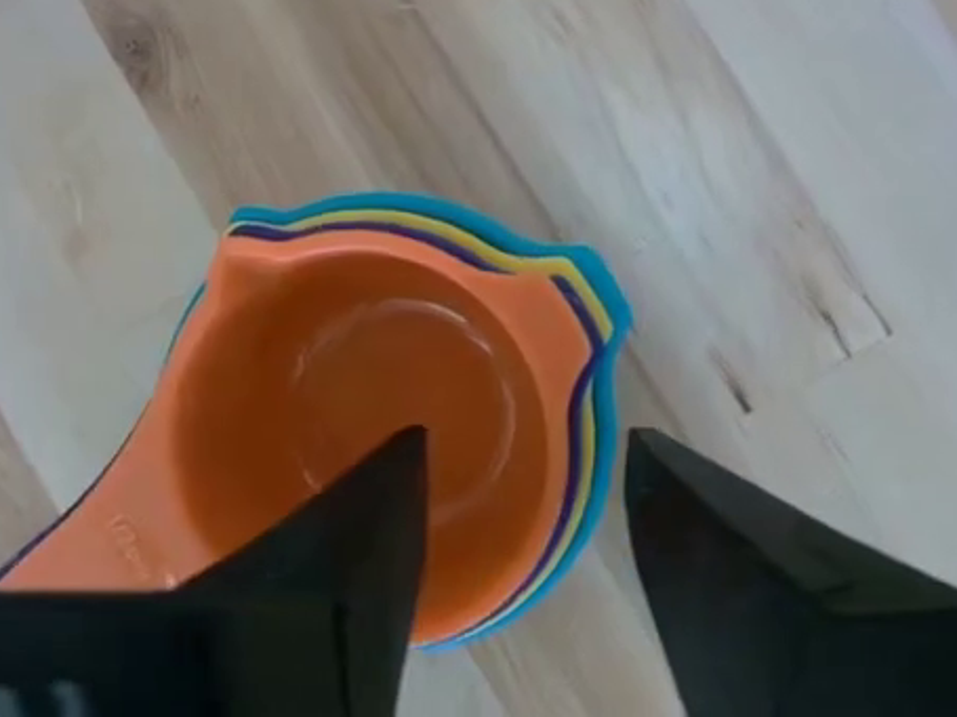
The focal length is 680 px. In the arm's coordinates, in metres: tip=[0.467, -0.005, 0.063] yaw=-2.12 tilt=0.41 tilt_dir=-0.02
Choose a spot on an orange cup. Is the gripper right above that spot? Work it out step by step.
Orange cup: at (352, 339)
Spot straight below the gripper: (531, 459)
Error right in the picture ≈ -0.038 m
Error up in the picture ≈ 0.019 m
Picture right, in the arm's axes = (cos(yaw), sin(yaw)) = (cos(-2.12), sin(-2.12)) = (-0.522, -0.853)
Picture up, in the arm's axes = (-sin(yaw), cos(yaw)) = (0.853, -0.522)
Move = error right × picture right + error up × picture up = -0.038 × (-0.522, -0.853) + 0.019 × (0.853, -0.522) = (0.036, 0.022) m
Goal = tip + move = (0.467, -0.005) + (0.036, 0.022) = (0.503, 0.017) m
Length of the move = √(0.036² + 0.022²) = 0.042 m
Lined up (within 0.02 m)? 0.042 ≥ 0.02, so no
